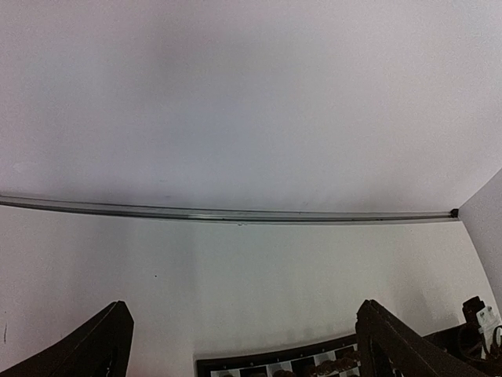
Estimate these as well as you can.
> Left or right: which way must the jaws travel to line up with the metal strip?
left
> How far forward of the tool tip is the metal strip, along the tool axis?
9.3 in
